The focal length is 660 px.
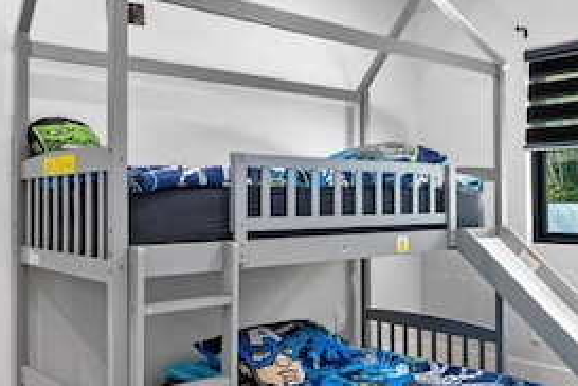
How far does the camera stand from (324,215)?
2.34 meters

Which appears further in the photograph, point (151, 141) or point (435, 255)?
point (435, 255)

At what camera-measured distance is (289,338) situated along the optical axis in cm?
295

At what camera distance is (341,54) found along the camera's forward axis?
3.82 m

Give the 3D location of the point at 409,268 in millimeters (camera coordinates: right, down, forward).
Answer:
(770, 477, 4061)

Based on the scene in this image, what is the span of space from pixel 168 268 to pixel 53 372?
1.17 meters

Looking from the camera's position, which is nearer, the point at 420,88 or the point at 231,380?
the point at 231,380

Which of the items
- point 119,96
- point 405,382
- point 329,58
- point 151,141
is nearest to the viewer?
point 119,96

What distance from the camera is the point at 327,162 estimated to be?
7.63 ft

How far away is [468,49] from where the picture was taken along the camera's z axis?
13.0ft

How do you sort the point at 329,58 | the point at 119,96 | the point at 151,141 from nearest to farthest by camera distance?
the point at 119,96 < the point at 151,141 < the point at 329,58

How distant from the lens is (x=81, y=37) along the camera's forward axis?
115 inches

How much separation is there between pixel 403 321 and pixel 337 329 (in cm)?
47

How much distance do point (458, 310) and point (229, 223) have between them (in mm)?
2260

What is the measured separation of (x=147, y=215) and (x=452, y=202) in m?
1.39

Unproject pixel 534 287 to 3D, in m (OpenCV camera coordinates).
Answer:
(1.02, 0.39, 2.60)

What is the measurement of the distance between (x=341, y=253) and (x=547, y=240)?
1779mm

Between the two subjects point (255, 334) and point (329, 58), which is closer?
point (255, 334)

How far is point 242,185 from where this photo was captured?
211cm

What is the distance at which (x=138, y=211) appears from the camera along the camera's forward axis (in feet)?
6.45

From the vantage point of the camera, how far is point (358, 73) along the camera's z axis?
3908 mm

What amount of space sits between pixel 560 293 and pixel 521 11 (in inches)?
69.0

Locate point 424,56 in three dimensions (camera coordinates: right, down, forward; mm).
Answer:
(593, -588, 2805)
